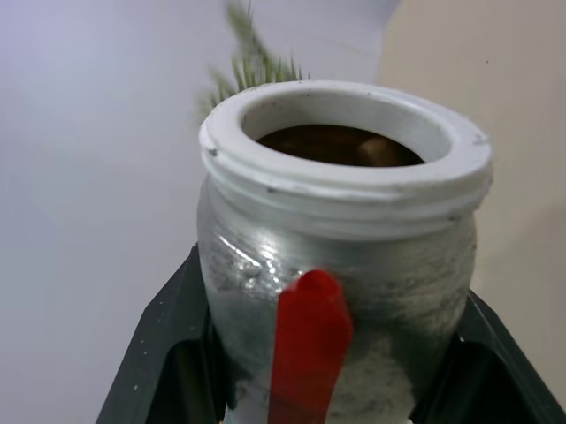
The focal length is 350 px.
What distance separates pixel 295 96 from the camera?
6.8 centimetres

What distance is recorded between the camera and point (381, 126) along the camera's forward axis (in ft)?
0.229

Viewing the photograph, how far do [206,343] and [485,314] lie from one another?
0.176ft

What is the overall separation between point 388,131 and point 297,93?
0.065 ft

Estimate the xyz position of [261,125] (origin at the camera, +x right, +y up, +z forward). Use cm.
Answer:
(-0.4, 1.7, 6.8)

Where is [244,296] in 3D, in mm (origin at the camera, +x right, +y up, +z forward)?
(-6, -14, 57)

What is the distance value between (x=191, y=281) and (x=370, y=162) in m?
0.044

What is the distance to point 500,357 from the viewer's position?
0.060 metres

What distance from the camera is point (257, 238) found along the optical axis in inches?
2.16

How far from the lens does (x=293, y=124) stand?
0.236ft

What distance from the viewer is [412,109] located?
2.57 inches

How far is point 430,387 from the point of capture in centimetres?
6.6

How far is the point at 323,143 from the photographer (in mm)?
75

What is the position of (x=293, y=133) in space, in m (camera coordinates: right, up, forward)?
(0.002, 0.017, 0.073)

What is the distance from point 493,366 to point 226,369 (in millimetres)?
48

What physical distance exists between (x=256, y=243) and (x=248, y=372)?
2.4cm

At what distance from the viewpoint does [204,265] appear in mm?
61
